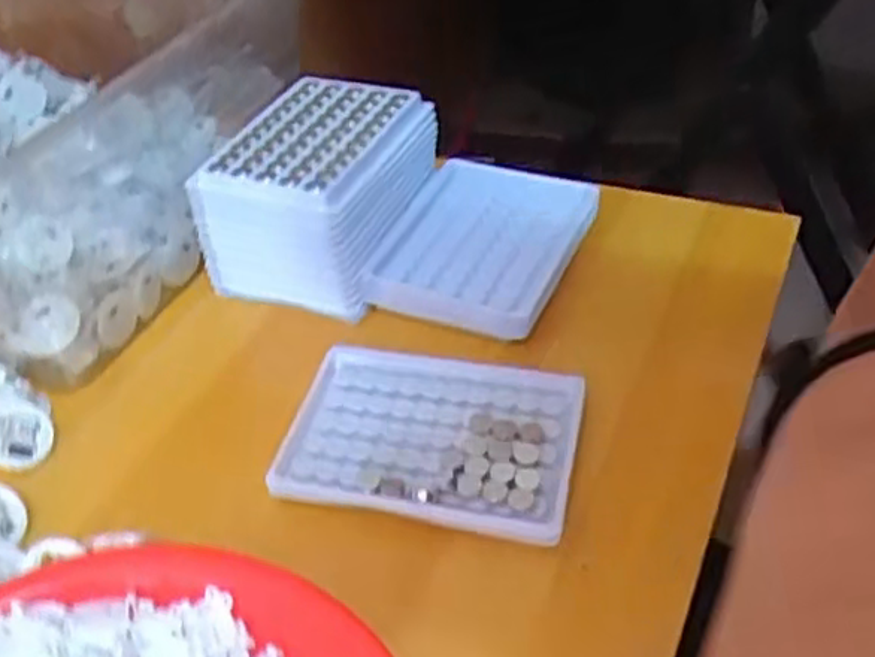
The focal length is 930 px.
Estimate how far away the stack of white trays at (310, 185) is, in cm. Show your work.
Edge pixels: (186, 181), (426, 181)
Physical span: about 13.9 cm
Span in pixels = 426 - 186 = 240 px
Distance = focal length * physical span / span in pixels = 930 * 13.9 / 240 = 53.9 cm
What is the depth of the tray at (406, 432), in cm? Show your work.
Edge pixels: (297, 410), (574, 463)
Physical span: about 12.9 cm
Span in pixels = sqrt((574 - 297)^2 + (463 - 410)^2) = 282 px
Distance = focal length * physical span / span in pixels = 930 * 12.9 / 282 = 42.5 cm
